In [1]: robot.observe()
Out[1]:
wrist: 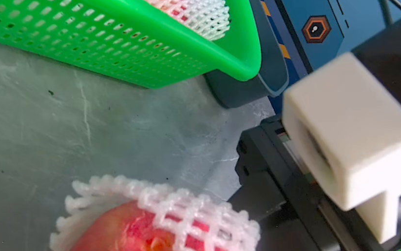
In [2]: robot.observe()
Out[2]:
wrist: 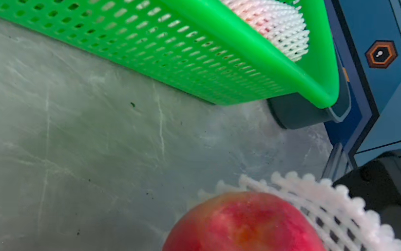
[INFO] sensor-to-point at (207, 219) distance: 110 mm.
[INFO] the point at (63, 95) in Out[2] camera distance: 189 mm.
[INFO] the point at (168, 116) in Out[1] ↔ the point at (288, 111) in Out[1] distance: 240 mm.
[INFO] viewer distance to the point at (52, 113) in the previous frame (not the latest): 219 mm.
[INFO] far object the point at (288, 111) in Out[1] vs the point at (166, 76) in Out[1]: The point at (166, 76) in Out[1].
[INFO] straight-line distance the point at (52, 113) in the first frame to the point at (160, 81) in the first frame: 108 mm.
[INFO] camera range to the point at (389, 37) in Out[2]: 614 mm.
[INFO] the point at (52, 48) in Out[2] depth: 193 mm.
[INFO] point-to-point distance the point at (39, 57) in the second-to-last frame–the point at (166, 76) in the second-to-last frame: 102 mm.
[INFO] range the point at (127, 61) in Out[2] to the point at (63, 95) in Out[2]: 48 mm.
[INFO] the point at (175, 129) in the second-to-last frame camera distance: 340 mm.
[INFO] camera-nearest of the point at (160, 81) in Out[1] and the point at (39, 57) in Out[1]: The point at (39, 57) in Out[1].
